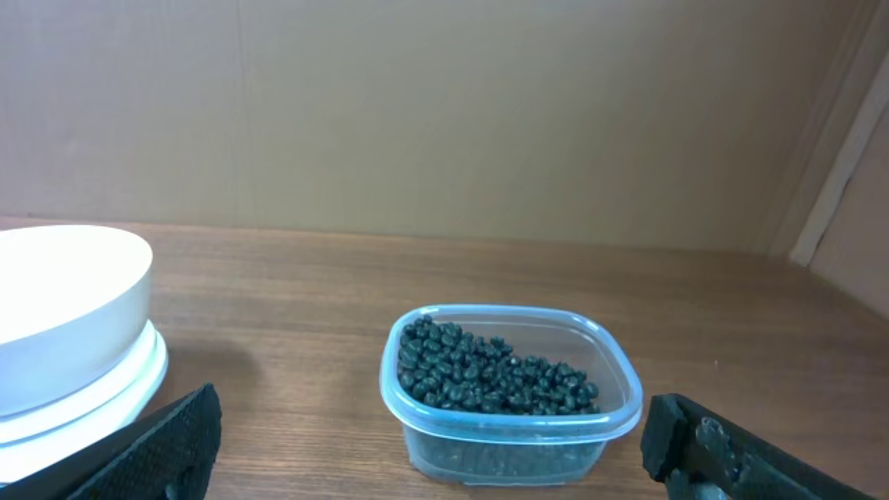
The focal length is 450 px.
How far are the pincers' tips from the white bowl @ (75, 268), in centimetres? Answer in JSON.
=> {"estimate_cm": 39.3}
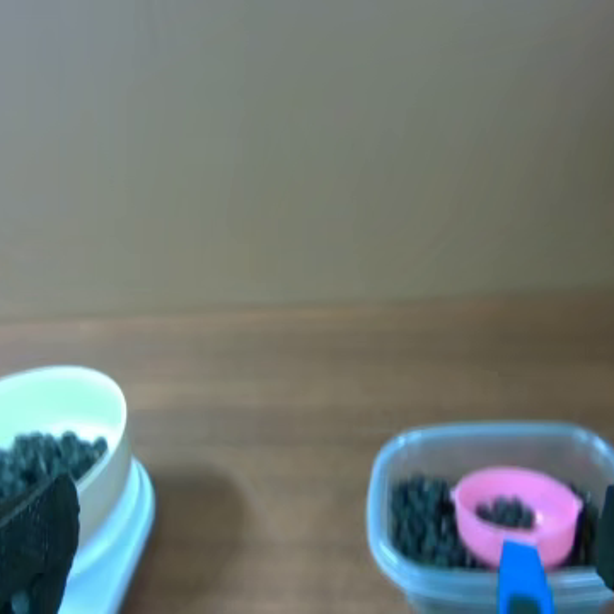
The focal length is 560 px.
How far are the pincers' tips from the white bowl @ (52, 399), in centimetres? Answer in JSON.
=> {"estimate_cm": 42.3}
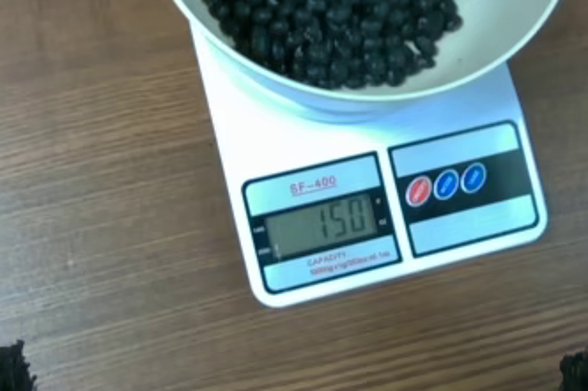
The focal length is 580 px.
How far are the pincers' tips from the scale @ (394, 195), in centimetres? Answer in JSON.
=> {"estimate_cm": 19.1}
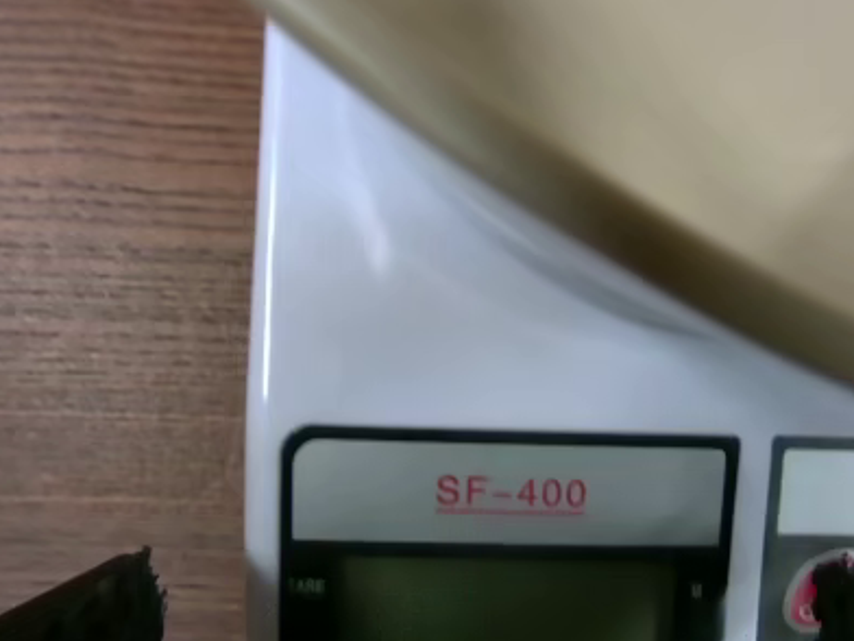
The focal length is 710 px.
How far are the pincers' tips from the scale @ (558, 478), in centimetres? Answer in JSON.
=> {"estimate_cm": 2.0}
